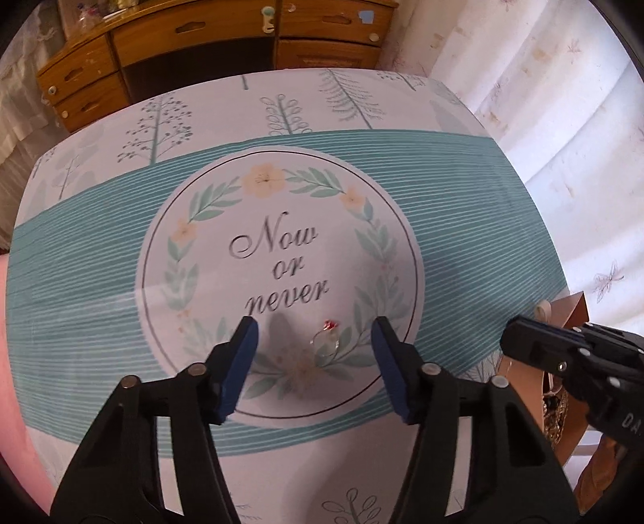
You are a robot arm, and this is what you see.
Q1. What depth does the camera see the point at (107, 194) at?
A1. about 0.157 meters

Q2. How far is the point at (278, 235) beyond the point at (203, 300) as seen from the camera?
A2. about 0.023 meters

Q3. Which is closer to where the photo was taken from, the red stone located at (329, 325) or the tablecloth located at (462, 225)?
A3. the red stone

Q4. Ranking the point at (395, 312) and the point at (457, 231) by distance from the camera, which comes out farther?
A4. the point at (457, 231)

